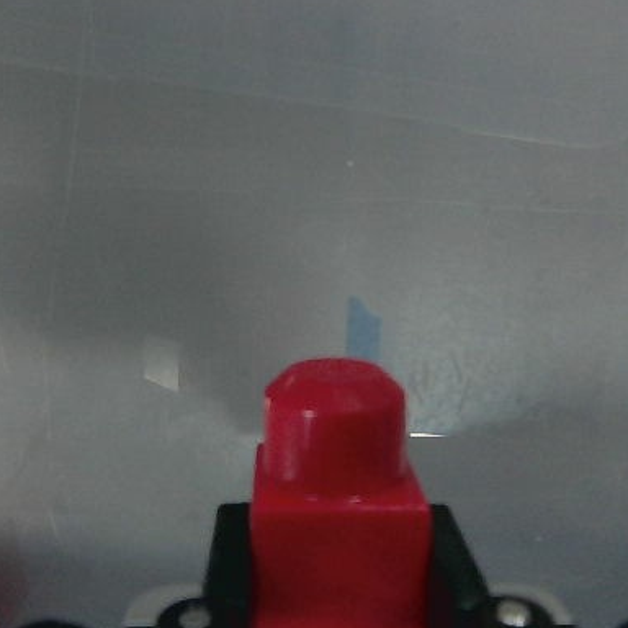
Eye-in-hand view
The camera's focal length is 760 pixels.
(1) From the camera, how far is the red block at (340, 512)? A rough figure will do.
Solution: 141 millimetres
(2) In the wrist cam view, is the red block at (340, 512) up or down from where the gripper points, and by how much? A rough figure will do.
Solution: Up by 15 millimetres
